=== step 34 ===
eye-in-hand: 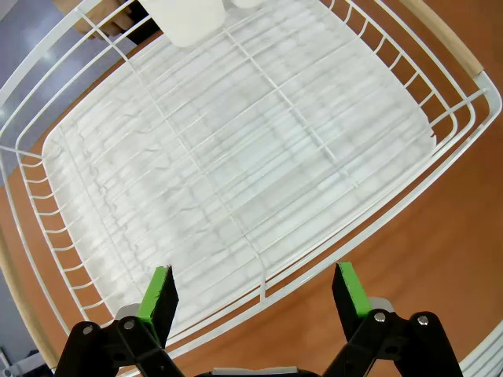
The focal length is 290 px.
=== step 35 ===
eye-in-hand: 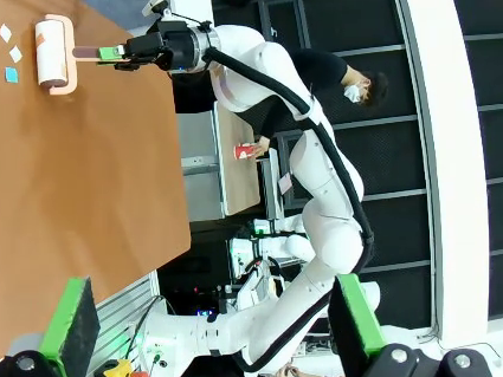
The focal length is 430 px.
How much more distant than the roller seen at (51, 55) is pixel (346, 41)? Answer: 332.3 cm
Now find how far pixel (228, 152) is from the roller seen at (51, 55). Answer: 177.4 cm
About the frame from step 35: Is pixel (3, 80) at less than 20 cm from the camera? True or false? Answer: False
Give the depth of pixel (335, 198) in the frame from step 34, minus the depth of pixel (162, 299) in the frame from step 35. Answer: -94.9 cm
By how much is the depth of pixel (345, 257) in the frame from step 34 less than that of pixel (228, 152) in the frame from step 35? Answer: 207.4 cm
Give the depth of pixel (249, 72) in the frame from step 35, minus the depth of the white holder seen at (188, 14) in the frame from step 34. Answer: 49.7 cm
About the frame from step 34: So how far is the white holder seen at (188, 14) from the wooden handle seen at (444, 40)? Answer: 22.7 cm
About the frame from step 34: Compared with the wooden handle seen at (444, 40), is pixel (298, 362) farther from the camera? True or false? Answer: True
